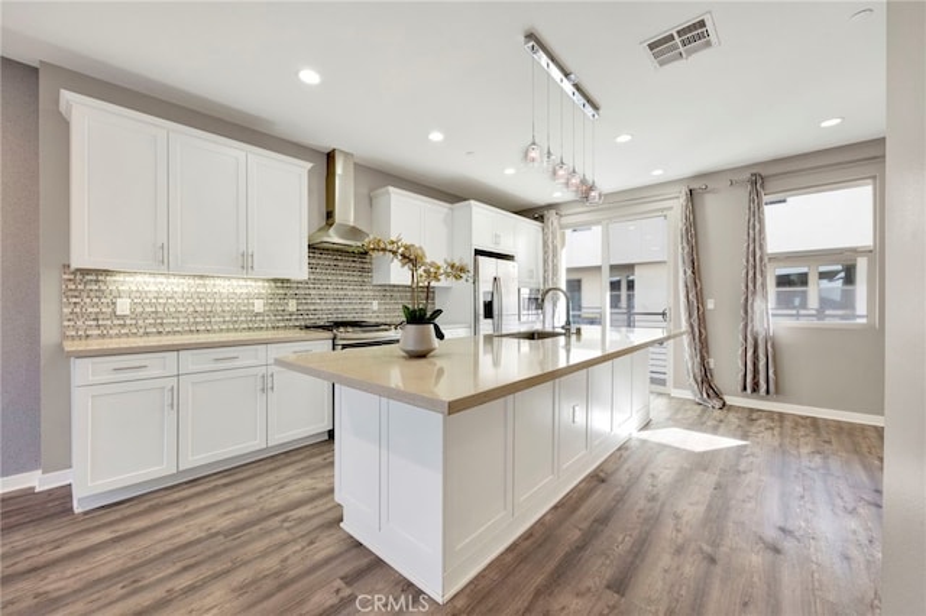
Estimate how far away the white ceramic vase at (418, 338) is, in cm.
168.0
